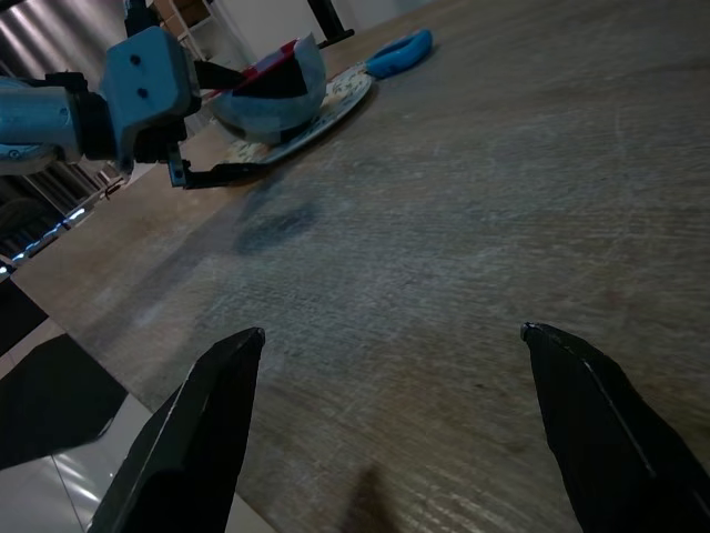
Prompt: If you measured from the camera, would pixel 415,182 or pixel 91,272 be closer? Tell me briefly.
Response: Pixel 415,182, I think.

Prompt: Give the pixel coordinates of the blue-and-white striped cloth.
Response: I can't tell, because I don't see any blue-and-white striped cloth.

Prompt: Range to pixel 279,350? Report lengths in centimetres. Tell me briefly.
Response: Roughly 19 centimetres from the viewpoint.

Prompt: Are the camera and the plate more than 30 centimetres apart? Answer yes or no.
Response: yes

